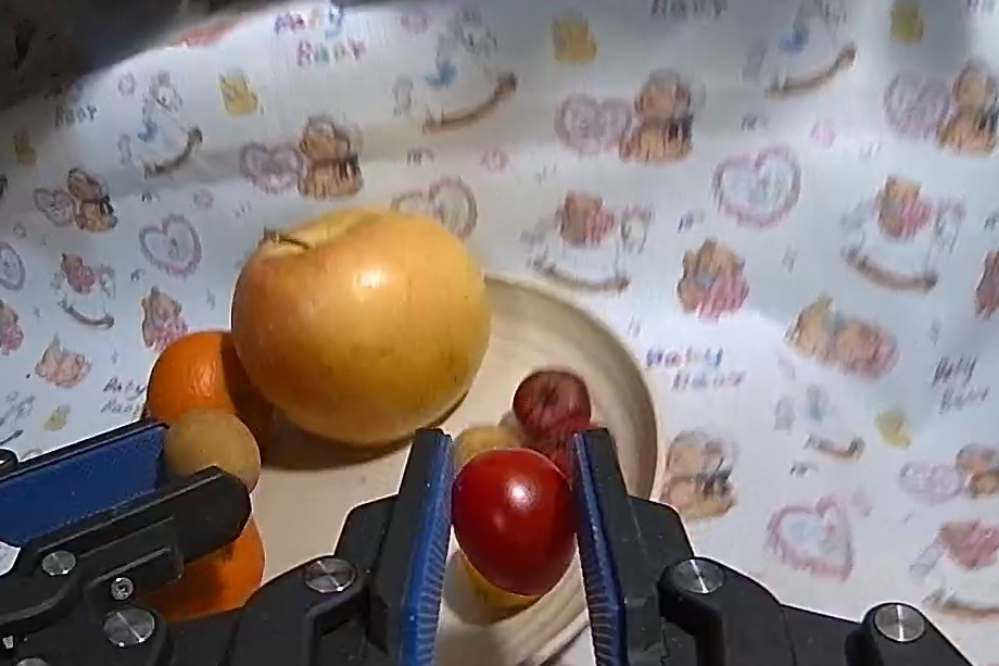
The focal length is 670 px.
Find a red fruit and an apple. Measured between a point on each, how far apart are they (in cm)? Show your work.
Red fruit: pixel (514, 526), depth ~ 11.3 cm
Apple: pixel (357, 324), depth ~ 18.9 cm
Difference across the image ~ 5.4 cm
Depth difference = 18.9 - 11.3 = 7.6 cm
Total distance = sqrt(difference across the image**2 + depth difference**2) = sqrt(5.4**2 + 7.6**2) = 9.3 cm
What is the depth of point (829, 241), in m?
0.242
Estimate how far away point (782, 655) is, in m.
0.062
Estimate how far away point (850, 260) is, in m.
0.239
